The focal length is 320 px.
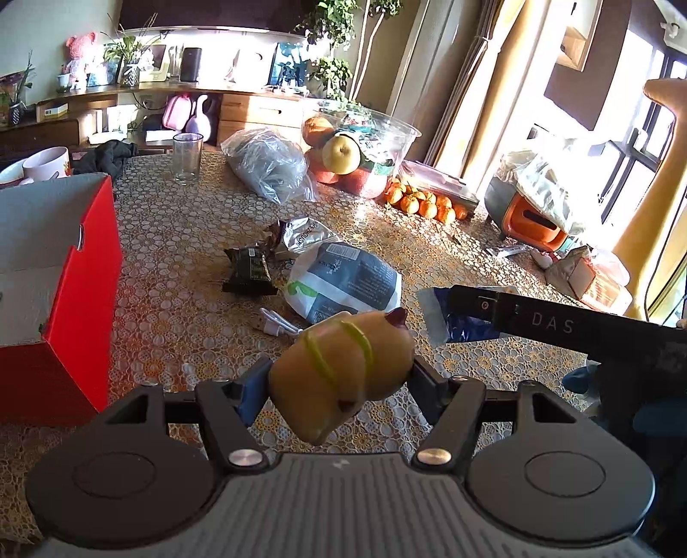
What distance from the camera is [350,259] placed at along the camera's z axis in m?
0.327

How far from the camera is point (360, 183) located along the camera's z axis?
1.869 feet

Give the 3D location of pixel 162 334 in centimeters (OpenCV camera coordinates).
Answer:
(-16.4, 4.5, 26.3)

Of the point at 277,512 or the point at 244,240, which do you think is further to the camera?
the point at 244,240

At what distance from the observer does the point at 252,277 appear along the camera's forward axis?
317 mm

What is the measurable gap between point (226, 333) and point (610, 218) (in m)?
2.909

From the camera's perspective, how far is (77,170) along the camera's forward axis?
0.392 metres

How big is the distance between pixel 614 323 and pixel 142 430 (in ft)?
0.577

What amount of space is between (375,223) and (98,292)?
425mm

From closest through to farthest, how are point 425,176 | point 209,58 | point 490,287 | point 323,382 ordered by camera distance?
point 323,382 → point 490,287 → point 425,176 → point 209,58

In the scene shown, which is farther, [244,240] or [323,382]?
[244,240]

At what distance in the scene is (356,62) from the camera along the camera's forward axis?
1472 mm

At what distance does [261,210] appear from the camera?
0.472 metres

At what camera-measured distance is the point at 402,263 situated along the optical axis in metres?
0.454

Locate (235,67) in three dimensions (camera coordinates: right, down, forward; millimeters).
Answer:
(-609, -1278, 1487)

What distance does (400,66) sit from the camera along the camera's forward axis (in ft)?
4.812

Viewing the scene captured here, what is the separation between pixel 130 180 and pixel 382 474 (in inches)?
23.48
